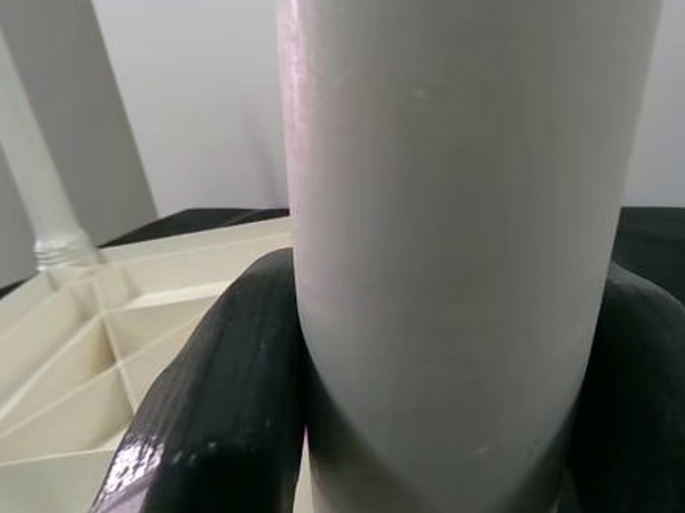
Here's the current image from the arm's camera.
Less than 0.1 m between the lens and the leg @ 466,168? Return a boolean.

True

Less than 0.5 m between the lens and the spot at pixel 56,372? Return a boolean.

True

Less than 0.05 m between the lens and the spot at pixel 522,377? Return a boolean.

False

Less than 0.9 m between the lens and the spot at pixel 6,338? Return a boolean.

True

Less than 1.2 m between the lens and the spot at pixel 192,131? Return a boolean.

True

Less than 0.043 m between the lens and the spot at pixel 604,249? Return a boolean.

False

